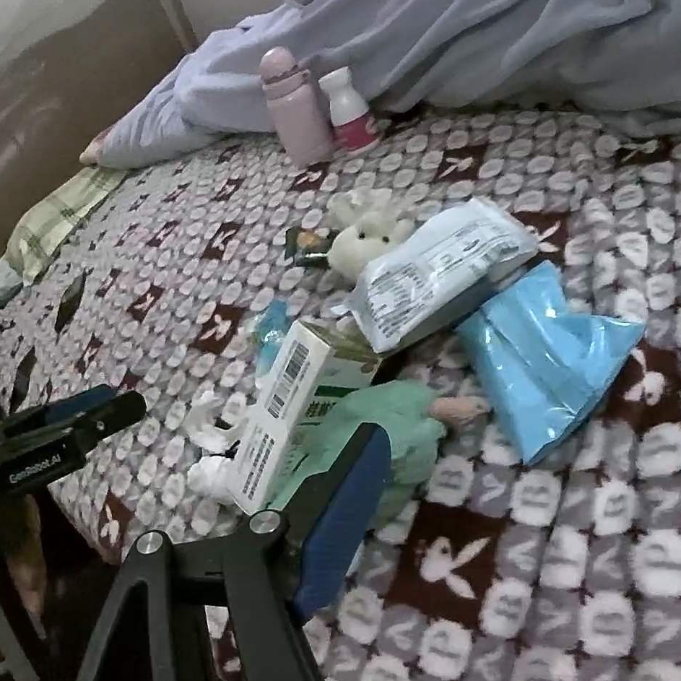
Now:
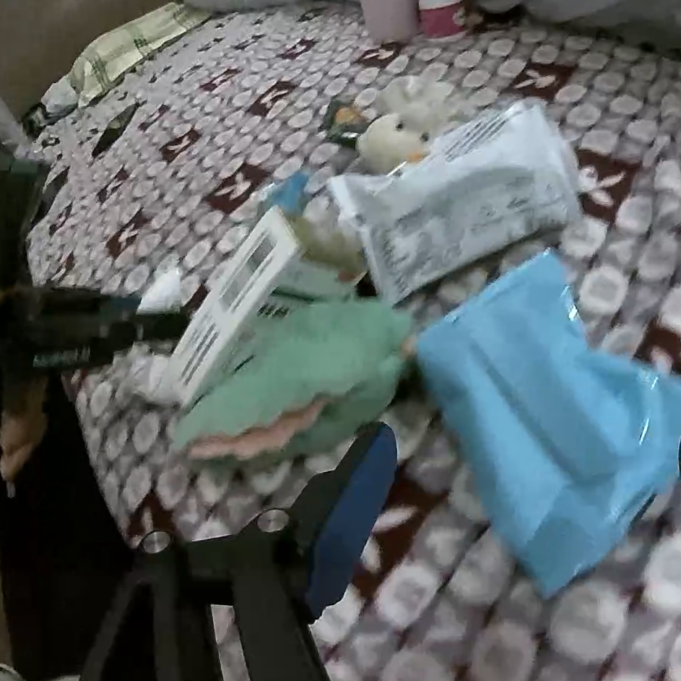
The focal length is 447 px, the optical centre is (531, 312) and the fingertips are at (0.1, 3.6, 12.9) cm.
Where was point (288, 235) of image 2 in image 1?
[319, 339]
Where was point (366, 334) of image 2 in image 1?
[399, 408]
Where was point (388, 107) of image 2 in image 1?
[342, 222]
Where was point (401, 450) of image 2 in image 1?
[456, 496]
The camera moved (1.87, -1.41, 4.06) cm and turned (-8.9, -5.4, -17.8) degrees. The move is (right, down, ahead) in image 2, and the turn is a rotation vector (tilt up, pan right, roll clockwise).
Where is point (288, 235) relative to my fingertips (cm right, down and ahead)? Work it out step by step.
Same point in image 1: (319, 339)
Lens distortion: too large to triangulate
Depth by eye ≈ 14.9 cm
Right of the camera ≈ -9.2 cm
Down from the camera ≈ -2.9 cm
From the fingertips = (right, down, depth) − fingertips = (-9.2, -2.9, 14.9) − (0.1, 3.6, 12.9) = (-9.3, -6.5, 2.0) cm
If I closed now, would that point be between the fingertips? no
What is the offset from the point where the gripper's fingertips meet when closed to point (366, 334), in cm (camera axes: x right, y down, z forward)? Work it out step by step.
Same point in image 1: (399, 408)
Lens distortion: small
Corrected for the turn = (399, 408) rotated by (8.9, 5.4, 17.8) degrees = (433, 300)
Shift in x = 433 − 366 = 67 px
Pixels from centre = 433 − 531 = -98 px
Depth = (focal length × move right − pixels from centre × move ahead) / shift = (447 × 1.87 − (-98) × 4.06) / 67 = (835.89 − (-397.88)) / 67 = 1233.77 / 67 = 18.4 cm
Right of the camera ≈ -7.1 cm
Down from the camera ≈ 0.9 cm
From the fingertips = (right, down, depth) − fingertips = (-7.1, 0.9, 18.4) − (0.1, 3.6, 12.9) = (-7.2, -2.7, 5.5) cm
If I closed now, would that point be between the fingertips? no
